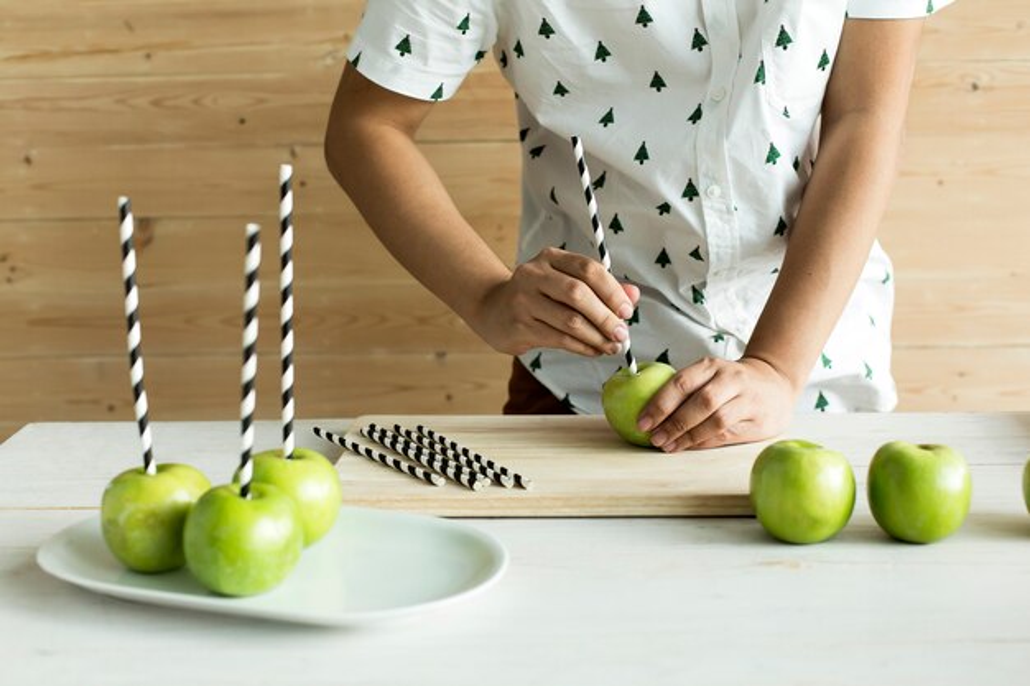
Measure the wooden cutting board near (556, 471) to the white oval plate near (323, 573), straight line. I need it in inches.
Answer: Close to 10.4 inches.
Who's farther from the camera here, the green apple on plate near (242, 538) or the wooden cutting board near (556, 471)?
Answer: The wooden cutting board is more distant.
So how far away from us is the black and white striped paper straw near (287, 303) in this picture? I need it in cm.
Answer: The camera is 120.8 centimeters from the black and white striped paper straw near (287, 303).
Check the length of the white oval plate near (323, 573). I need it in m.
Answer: Around 0.281 meters, longest side.
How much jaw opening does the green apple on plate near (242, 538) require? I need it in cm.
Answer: Approximately 7.0 centimeters.
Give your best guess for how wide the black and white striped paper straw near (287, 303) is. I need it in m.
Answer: It measures about 0.006 meters.
